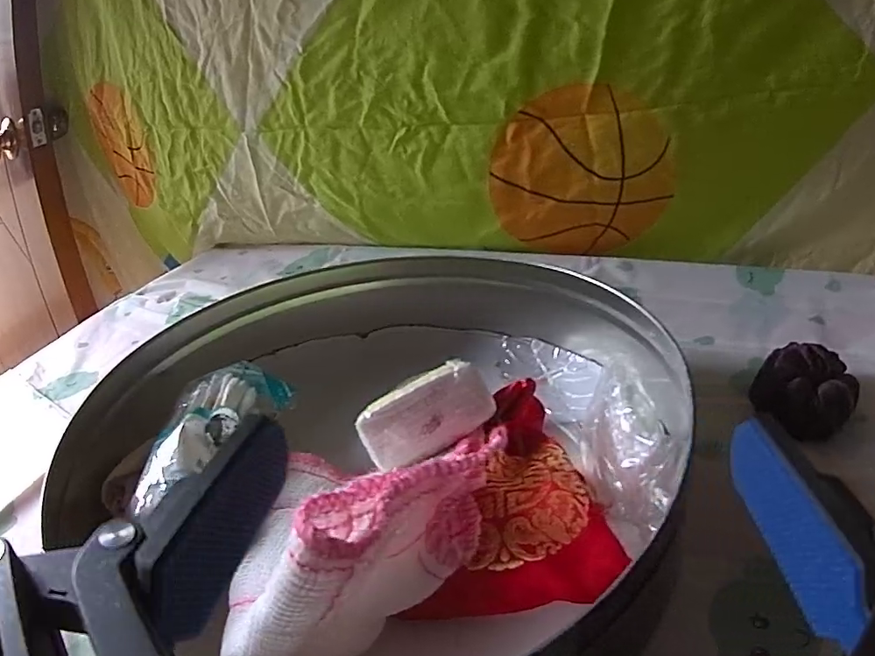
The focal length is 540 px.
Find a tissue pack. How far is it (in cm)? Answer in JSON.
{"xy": [428, 413], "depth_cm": 19.0}
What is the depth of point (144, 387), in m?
0.23
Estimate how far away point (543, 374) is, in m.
0.29
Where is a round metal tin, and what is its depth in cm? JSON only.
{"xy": [637, 316], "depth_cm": 23.5}
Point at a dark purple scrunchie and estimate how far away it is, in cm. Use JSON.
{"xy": [800, 390], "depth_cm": 22.8}
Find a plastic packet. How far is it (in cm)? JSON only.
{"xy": [208, 413], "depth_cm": 19.5}
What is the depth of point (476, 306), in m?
0.32
